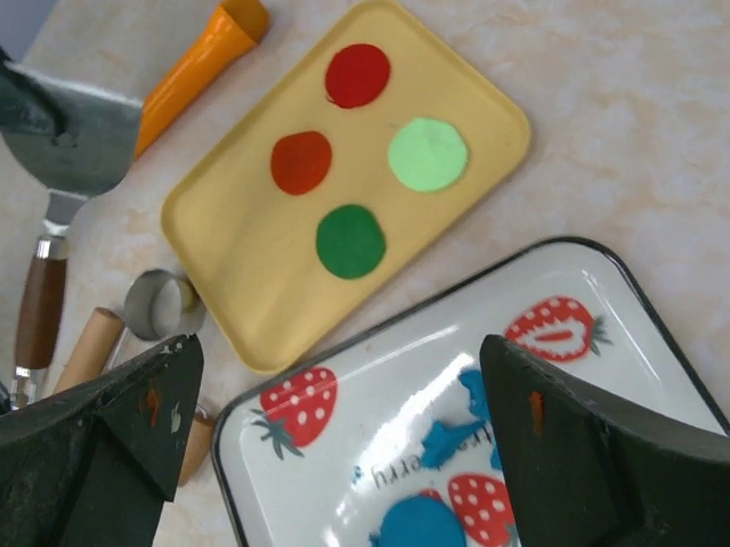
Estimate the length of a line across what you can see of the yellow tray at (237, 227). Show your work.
Real size ~ 30.9 cm
Opposite edges: (210, 311), (461, 59)
Size in pixels = sqrt((461 - 210)**2 + (311 - 59)**2) = 356 px
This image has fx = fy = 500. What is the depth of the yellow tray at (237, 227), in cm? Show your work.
Distance = focal length * real size / size in pixels = 500 * 30.9 / 356 = 43.4 cm
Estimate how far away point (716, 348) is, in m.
0.313
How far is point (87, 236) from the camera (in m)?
0.540
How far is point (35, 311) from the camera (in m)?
0.313
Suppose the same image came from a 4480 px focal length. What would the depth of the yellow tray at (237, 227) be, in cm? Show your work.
Distance = focal length * real size / size in pixels = 4480 * 30.9 / 356 = 388.9 cm
